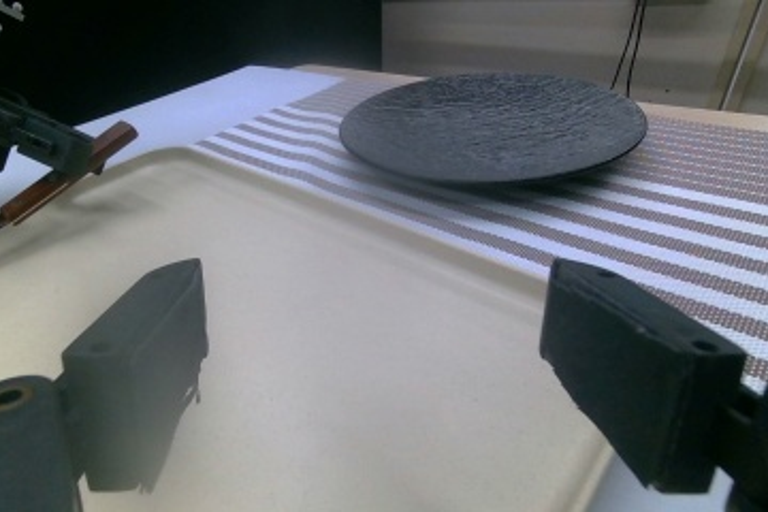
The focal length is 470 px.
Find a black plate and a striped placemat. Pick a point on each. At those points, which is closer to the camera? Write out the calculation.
Black plate: at (493, 126), depth ≈ 35.5 cm
Striped placemat: at (673, 218), depth ≈ 24.4 cm
Comparison: 24.4 < 35.5
Answer: striped placemat
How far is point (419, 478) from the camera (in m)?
0.145
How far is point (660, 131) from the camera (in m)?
0.333
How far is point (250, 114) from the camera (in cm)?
48.5
